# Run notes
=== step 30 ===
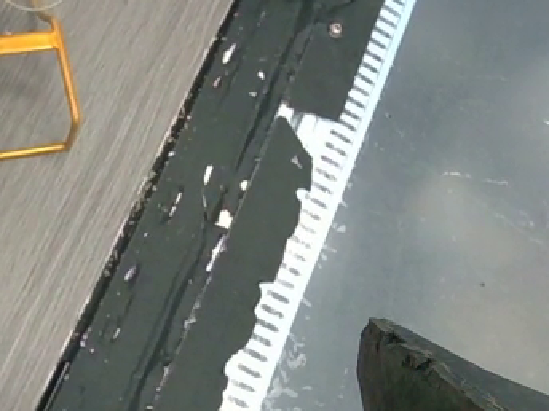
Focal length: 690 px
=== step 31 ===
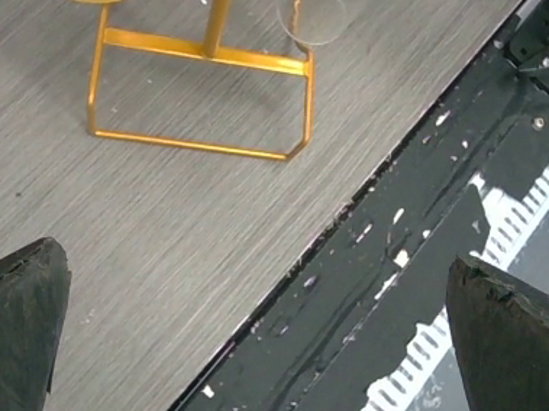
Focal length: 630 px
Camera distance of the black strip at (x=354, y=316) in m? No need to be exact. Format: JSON {"result_m": 0.47}
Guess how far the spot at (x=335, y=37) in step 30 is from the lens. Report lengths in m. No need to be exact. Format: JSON {"result_m": 0.55}
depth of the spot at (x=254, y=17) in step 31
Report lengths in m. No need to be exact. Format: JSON {"result_m": 0.50}
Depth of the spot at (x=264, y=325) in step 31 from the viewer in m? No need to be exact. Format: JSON {"result_m": 0.46}
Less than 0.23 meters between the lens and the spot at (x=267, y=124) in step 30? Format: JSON {"result": false}
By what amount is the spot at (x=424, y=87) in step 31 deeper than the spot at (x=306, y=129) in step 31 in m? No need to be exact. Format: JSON {"result_m": 0.08}
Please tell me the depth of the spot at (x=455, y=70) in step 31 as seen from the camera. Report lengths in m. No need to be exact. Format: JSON {"result_m": 0.53}
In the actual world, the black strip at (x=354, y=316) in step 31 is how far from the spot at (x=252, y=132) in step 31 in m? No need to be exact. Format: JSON {"result_m": 0.16}
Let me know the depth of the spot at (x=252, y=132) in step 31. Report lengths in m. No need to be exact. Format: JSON {"result_m": 0.48}
